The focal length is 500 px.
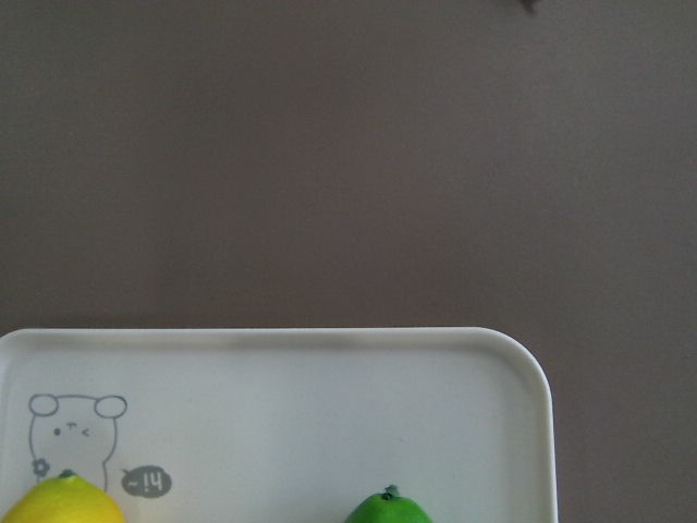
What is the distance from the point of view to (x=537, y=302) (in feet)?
0.831

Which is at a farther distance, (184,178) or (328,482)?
(184,178)

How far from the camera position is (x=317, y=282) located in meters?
0.272

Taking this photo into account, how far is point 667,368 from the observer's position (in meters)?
0.239

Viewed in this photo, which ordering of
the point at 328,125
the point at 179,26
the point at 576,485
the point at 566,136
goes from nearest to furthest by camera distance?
the point at 576,485 → the point at 566,136 → the point at 328,125 → the point at 179,26

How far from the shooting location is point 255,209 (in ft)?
0.934

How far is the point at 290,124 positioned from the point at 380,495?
20.3cm

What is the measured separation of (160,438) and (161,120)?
7.22 inches

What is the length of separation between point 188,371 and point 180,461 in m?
0.047

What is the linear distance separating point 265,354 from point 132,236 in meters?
0.107

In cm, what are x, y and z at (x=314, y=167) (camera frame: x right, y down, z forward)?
(-2.0, -5.2, 28.3)

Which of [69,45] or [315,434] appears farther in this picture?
[69,45]

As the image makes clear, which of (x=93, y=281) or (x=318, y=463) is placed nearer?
(x=318, y=463)

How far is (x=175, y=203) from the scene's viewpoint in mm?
293

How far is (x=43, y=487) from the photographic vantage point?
0.768 ft

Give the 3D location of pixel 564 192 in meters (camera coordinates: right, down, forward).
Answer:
(0.111, -0.035, 0.260)

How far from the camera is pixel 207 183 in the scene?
29.2 centimetres

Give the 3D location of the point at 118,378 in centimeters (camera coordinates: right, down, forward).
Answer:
(-12.9, 6.6, 28.0)

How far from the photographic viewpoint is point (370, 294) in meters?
0.267

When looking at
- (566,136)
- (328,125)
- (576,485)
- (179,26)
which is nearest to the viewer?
(576,485)

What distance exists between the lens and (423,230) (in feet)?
0.879

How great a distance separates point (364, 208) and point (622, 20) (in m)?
0.171

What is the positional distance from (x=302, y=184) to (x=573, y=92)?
0.504ft
